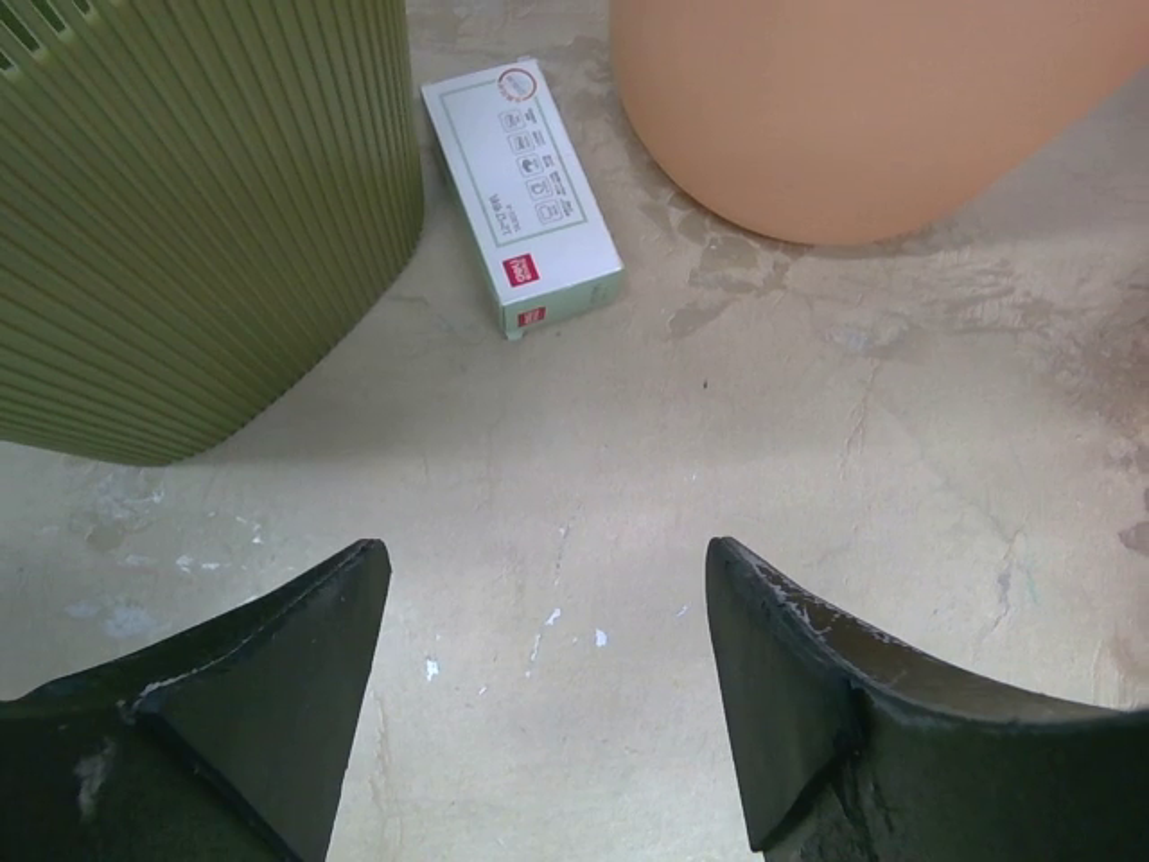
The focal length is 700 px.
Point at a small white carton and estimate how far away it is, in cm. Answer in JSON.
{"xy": [523, 200], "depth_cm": 29.8}
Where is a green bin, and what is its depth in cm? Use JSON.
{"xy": [200, 216], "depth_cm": 20.1}
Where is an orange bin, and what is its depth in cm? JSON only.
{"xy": [862, 108], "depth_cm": 23.7}
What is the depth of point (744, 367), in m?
0.329
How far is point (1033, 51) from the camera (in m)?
0.205
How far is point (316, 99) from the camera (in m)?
0.212
